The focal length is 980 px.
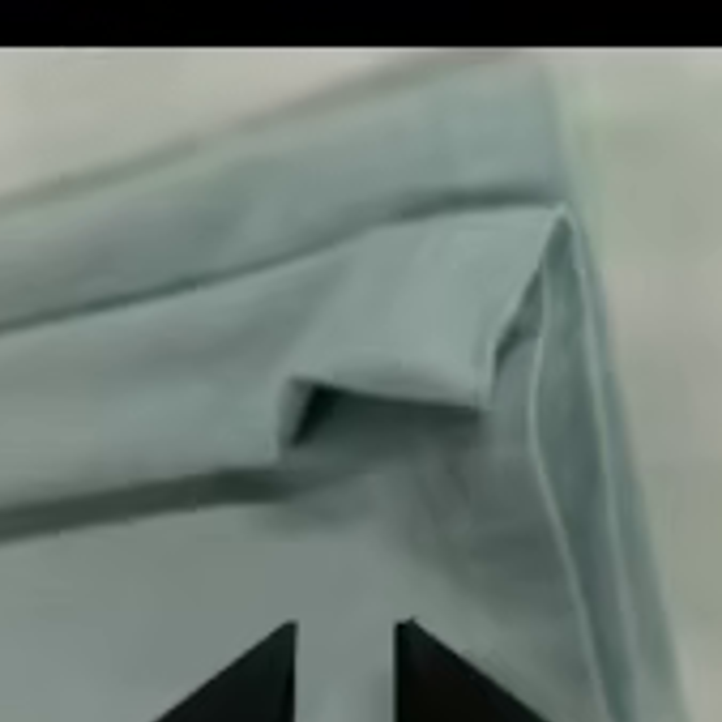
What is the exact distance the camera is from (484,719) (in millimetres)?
142

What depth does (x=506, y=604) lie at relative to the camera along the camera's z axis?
19.7 centimetres

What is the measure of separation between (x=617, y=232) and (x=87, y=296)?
0.389ft

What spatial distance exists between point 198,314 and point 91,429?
37mm

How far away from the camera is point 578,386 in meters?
0.194

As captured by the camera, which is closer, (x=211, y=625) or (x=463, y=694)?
(x=463, y=694)

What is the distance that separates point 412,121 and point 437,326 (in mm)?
43

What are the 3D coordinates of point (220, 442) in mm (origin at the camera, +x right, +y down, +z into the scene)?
(-31, 18, 215)

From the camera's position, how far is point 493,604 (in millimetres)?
198

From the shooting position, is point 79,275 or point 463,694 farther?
point 79,275

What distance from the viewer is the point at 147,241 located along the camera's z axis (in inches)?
8.88

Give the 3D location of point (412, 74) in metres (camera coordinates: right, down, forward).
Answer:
(0.011, -0.059, 0.210)

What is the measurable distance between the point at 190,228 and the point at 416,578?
93mm

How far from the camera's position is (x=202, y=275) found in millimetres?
223

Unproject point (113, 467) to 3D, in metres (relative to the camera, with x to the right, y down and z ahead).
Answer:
(-0.056, 0.024, 0.221)

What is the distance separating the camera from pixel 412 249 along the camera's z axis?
0.211m

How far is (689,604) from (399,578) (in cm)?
5.8

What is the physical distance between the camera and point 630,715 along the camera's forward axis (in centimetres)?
18.5

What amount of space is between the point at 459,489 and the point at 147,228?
0.092 metres

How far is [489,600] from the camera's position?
199mm
